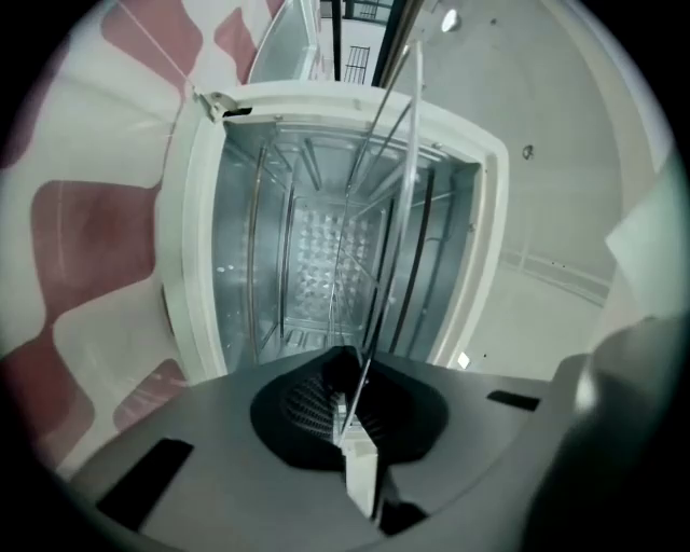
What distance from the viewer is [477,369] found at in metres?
1.93

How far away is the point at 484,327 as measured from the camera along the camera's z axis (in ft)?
6.83
